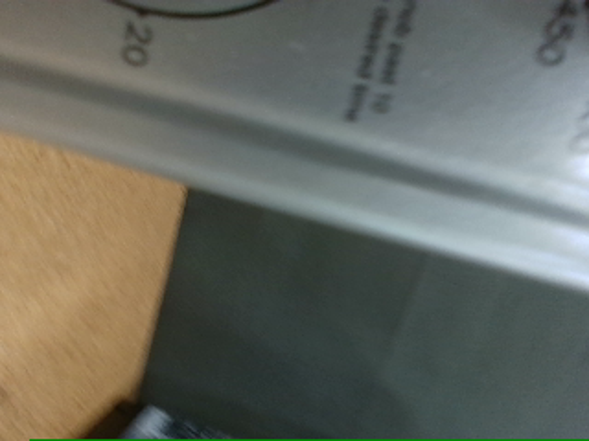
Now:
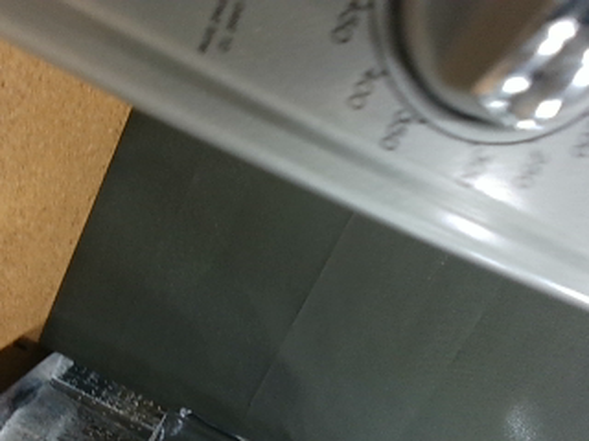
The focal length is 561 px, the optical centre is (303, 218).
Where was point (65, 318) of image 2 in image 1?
[159, 374]
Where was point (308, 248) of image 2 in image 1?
[395, 266]
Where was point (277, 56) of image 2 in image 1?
[456, 105]
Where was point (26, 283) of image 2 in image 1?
[118, 349]
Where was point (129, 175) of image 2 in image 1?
[199, 221]
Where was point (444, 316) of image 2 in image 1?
[559, 316]
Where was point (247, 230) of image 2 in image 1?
[327, 257]
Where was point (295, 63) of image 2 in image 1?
[483, 110]
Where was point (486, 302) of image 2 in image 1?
out of view
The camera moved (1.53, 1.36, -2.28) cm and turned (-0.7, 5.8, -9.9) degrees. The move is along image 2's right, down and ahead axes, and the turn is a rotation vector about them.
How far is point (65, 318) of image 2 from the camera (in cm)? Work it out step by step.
Same point in image 1: (159, 374)
Lens distortion: small
Without the rotation = (159, 374) rotated by (0.7, -5.8, 9.9) degrees = (72, 339)
Parallax in y = 339 - 318 = 21 px
Pixels from centre = 339 - 218 = 121 px
Depth = (focal length * move down - pixels from centre * move ahead) / parallax = (561 * 1.36 - 121 * (-2.28)) / 21 = (762.96 - (-275.88)) / 21 = 1038.84 / 21 = 49.5 cm
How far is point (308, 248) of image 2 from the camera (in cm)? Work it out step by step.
Same point in image 1: (395, 266)
Lens distortion: small
Without the rotation = (395, 266) rotated by (0.7, -5.8, 9.9) degrees = (329, 269)
Parallax in x = 329 - 308 = 21 px
Pixels from centre = 329 - 303 = 26 px
Depth = (focal length * move right - pixels from centre * move ahead) / parallax = (561 * 1.53 - 26 * (-2.28)) / 21 = (858.33 - (-59.28)) / 21 = 917.61 / 21 = 43.7 cm
